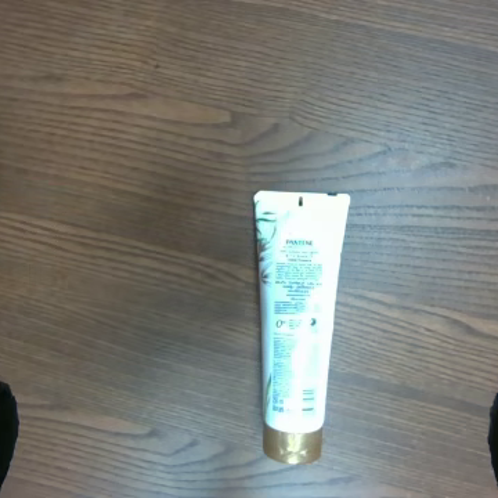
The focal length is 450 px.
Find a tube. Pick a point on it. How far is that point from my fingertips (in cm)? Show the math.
Where the fingertips would meet: at (243, 409), depth ≈ 9.5 cm
Tube: at (302, 219), depth ≈ 36.5 cm
Forward = object depth - fingertip depth = 36.5 - 9.5 = 27.0 cm
Right of the fingertips ≈ 4.5 cm
Down from the fingertips ≈ -5.9 cm
Distance = sqrt(forward^2 + right^2 + down^2) = sqrt(27.0^2 + 4.5^2 + (-5.9)^2) = 28.0 cm
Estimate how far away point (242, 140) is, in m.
0.375
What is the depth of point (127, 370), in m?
0.402
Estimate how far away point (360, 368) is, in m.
0.387
